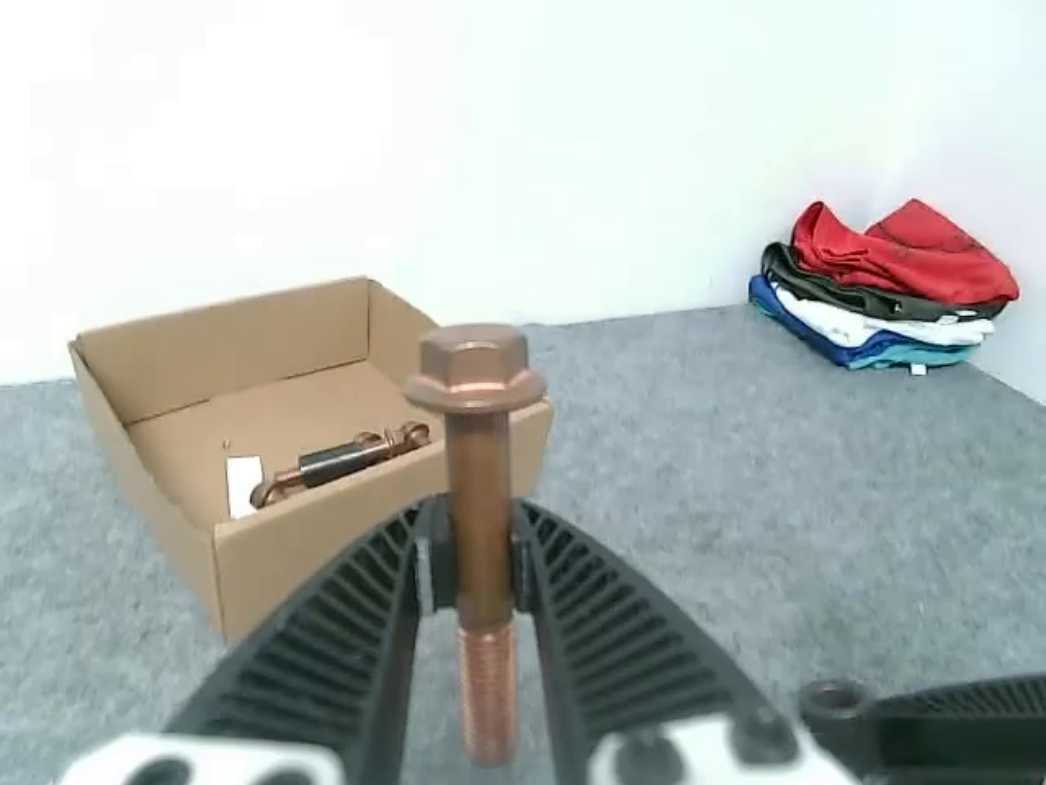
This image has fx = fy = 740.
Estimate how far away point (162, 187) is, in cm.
45.2
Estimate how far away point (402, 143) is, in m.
0.499
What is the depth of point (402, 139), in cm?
49.8
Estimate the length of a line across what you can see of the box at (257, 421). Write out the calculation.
Real size ≈ 19.0 cm
Endpoints: (133, 503), (422, 314)
Size in the image = √((422 - 133)² + (503 - 314)²) = 345 px
